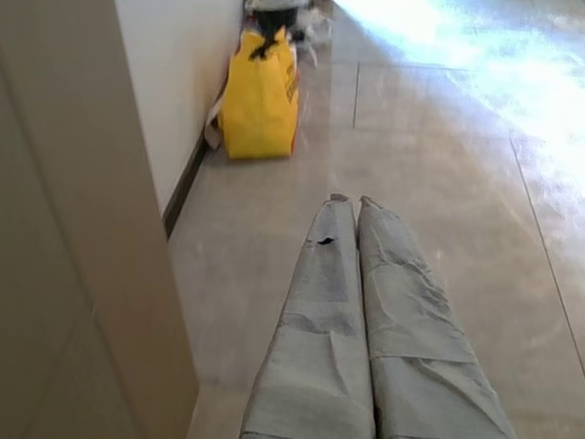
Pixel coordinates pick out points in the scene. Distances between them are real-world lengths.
> Let me check the distance from the point at (194, 340) to the point at (458, 41).
approx. 1.50 metres
> distance from the point at (388, 18) to the point at (564, 61)?
approx. 0.65 metres
> Please verify whether the lens is less than 4 metres from the point at (388, 18). (Y/N)
Y
> distance from camera to the point at (564, 61)?
approx. 1.81 metres
> Is the point at (160, 2) more remote from the camera than the point at (83, 308)? (Y/N)
Y
> From the point at (317, 93), how far is the point at (83, 308)?
approx. 1.35 metres
> Distance of the point at (194, 340) from the lens?
approx. 0.93 metres
